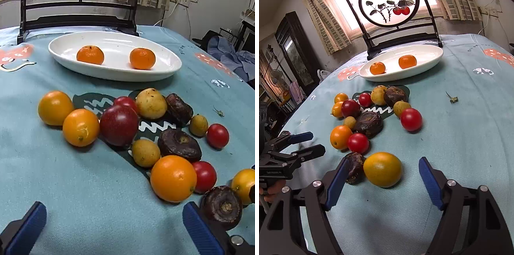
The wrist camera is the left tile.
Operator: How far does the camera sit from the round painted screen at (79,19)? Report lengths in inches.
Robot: about 16.8 in
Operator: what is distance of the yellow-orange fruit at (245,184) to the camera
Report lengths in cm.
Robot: about 13.7 cm
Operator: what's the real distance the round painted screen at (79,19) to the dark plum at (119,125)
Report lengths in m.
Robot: about 0.484 m
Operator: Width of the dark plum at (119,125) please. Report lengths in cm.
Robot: about 3.7 cm
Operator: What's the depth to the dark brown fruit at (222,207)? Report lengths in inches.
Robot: about 5.0 in
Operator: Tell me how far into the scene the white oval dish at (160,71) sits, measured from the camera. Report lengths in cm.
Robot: about 23.0 cm
